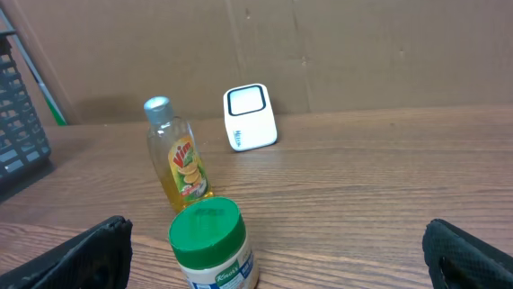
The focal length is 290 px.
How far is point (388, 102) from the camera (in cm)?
59.3
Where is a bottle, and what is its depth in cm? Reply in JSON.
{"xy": [174, 155], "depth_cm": 36.8}
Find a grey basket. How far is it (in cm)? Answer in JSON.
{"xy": [24, 149], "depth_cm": 55.9}
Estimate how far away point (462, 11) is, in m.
0.49
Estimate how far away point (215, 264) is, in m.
0.24
